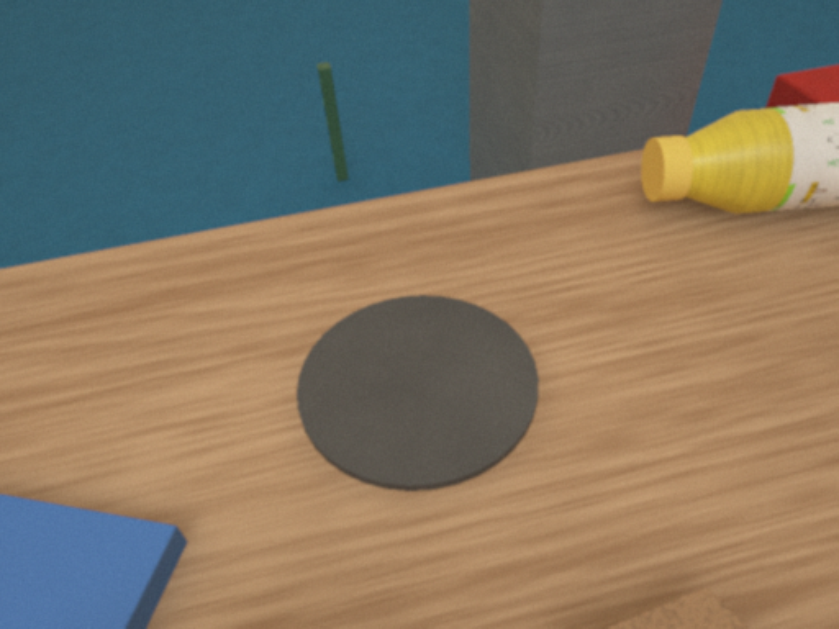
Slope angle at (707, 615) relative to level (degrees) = 27
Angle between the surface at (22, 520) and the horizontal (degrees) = 0
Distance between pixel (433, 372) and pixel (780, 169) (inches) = 7.2
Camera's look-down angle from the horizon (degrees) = 45
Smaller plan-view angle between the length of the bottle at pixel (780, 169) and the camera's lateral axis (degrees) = 3
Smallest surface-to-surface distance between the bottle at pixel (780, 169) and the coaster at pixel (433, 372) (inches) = 4.0
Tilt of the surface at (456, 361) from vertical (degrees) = 90
